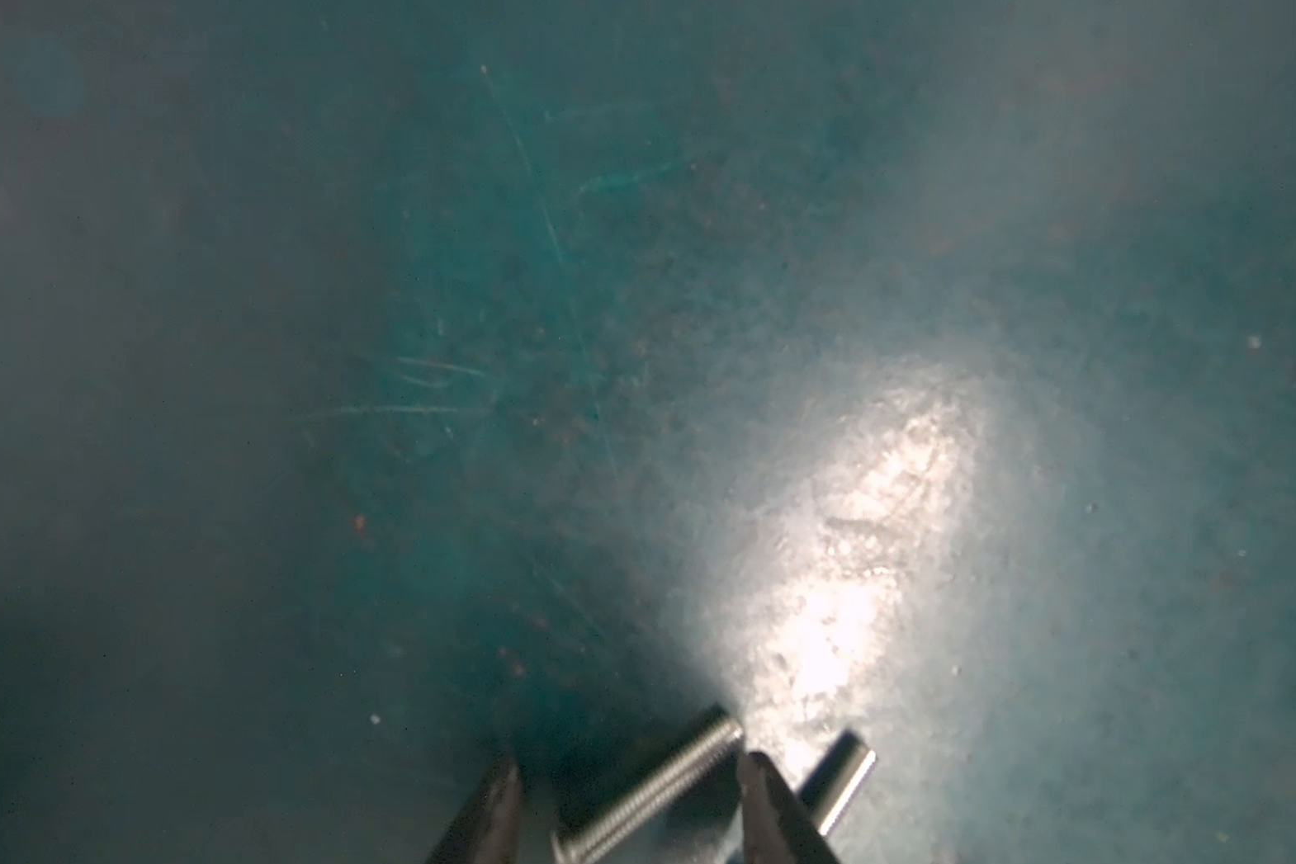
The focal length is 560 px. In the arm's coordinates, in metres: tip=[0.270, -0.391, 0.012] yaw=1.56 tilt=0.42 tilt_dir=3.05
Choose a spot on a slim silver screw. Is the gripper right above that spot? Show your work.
Slim silver screw: at (585, 846)
Going straight down, the gripper lands at: (624, 786)
Gap right in the picture ~ -0.007 m
Gap up in the picture ~ -0.010 m
Picture right, in the arm's axes = (cos(yaw), sin(yaw)) = (cos(1.56), sin(1.56)) = (0.011, 1.000)
Picture up, in the arm's axes = (-sin(yaw), cos(yaw)) = (-1.000, 0.011)
Move = gap right * picture right + gap up * picture up = -0.007 * (0.011, 1.000) + (-0.010) * (-1.000, 0.011) = (0.010, -0.007) m
New position = tip + move = (0.270, -0.391) + (0.010, -0.007) = (0.280, -0.398) m
Distance to move = sqrt(0.010**2 + (-0.007)**2) = 0.012 m
Lined up (within 0.02 m)? 0.012 < 0.02, so yes
